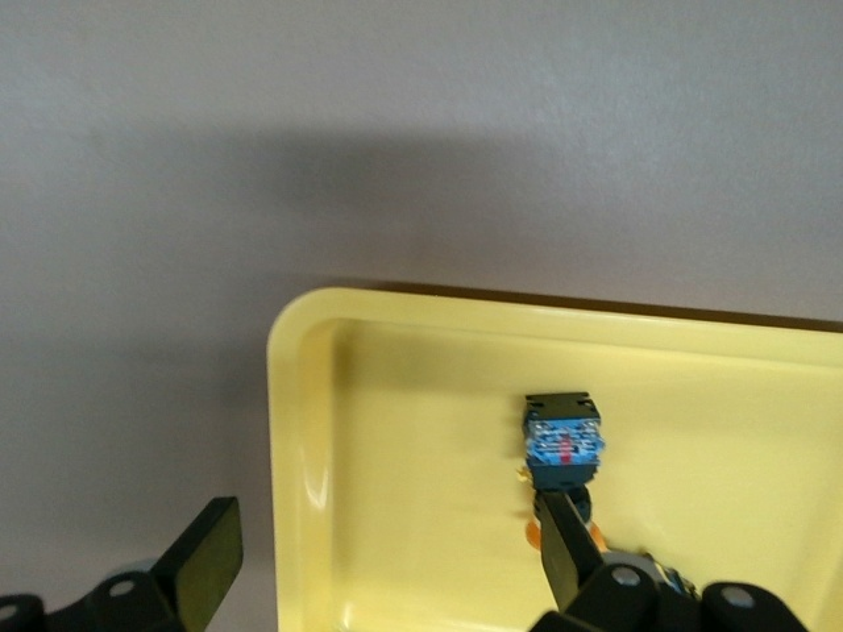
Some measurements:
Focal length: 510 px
Horizontal alignment with the spot seen at <563, 437> requires moving which way, left or right? right
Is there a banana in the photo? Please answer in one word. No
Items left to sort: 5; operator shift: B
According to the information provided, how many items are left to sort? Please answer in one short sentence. There are 5 items left to sort.
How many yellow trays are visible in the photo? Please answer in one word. One
In gripper-forward terms, how far away is the spot seen at <563, 437> from the tips (centimeters)? Number only. 7.9
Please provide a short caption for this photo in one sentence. Black gripper fingers extend over a yellow tray containing a small blue and black object on a grey surface.
